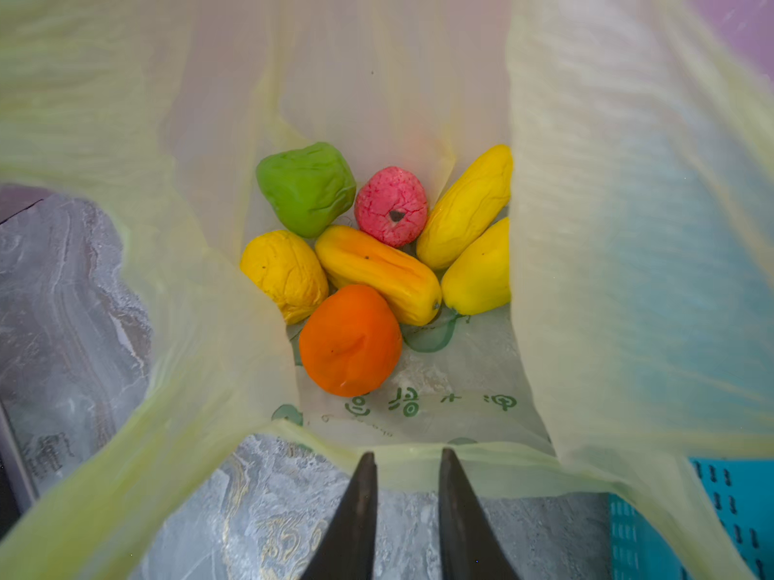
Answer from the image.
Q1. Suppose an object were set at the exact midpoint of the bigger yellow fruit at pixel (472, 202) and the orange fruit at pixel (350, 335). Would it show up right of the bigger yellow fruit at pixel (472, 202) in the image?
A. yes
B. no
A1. B.

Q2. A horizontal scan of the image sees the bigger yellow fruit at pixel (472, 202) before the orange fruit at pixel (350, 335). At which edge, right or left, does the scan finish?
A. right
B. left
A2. B.

